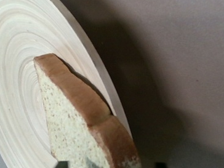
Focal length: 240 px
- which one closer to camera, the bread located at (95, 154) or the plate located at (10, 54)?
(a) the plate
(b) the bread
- b
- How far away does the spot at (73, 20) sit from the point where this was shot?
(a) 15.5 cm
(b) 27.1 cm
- a
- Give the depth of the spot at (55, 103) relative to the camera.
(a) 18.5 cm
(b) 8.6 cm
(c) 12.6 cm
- a
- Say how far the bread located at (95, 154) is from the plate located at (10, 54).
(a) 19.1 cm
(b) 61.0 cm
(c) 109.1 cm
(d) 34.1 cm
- a
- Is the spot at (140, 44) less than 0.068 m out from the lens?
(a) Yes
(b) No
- b
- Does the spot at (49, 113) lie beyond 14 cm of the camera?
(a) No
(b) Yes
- b
